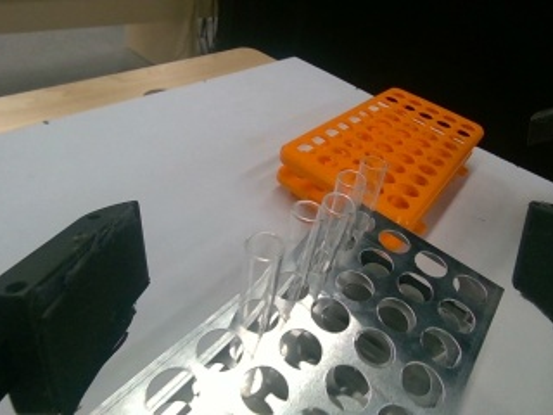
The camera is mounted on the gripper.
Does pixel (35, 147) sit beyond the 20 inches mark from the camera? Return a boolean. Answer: false
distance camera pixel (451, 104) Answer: about 40.5 inches
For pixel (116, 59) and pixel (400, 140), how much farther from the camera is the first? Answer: about 62.8 inches
